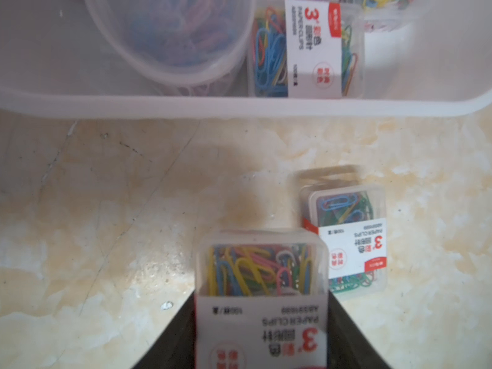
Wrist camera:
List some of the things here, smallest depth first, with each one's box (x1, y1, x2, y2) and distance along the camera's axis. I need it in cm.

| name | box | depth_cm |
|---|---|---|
| round clear plastic container | [247, 0, 365, 98] | 11.2 |
| round clear plastic container | [300, 184, 387, 298] | 13.3 |

